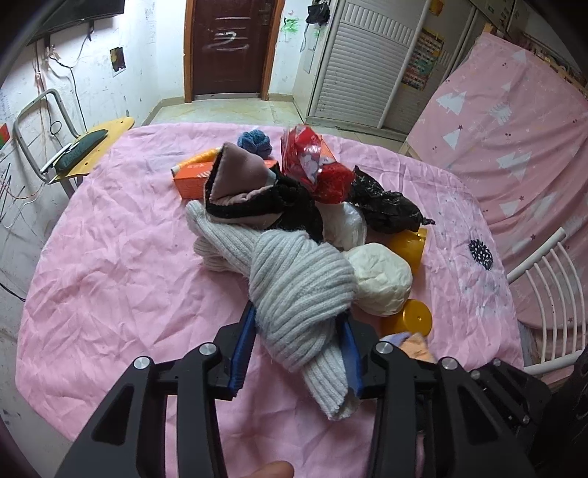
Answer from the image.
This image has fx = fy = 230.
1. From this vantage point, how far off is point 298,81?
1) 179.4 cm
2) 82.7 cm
1
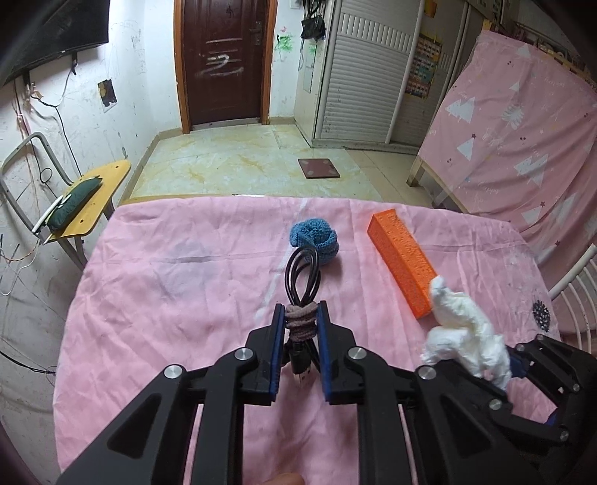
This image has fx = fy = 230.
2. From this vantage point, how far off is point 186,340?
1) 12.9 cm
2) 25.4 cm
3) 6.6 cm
1
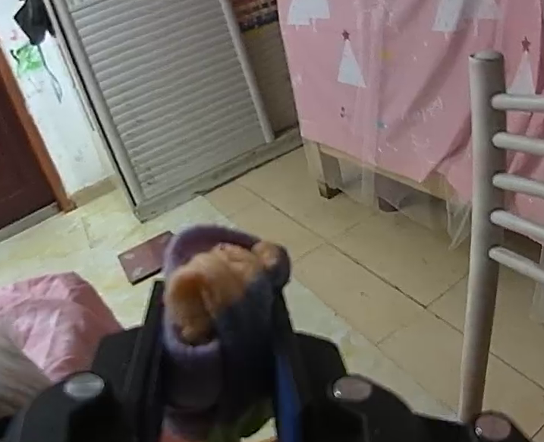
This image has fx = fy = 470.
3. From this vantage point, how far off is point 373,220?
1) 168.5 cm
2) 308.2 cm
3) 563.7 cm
1
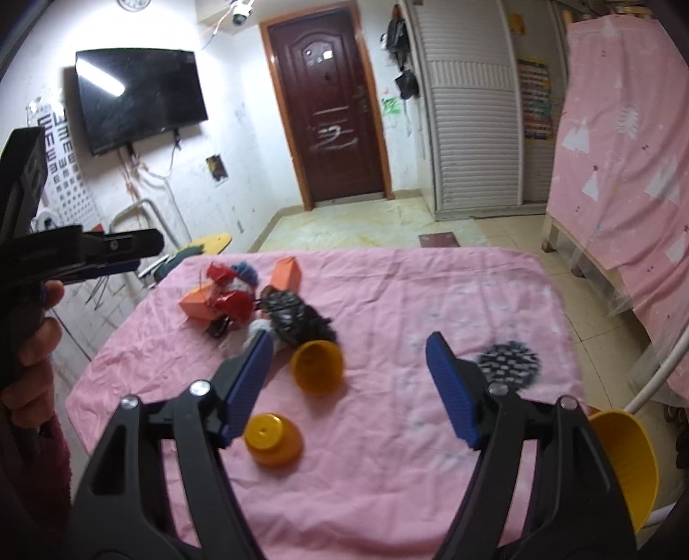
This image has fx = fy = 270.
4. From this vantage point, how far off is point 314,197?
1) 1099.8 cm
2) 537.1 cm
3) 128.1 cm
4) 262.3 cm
4
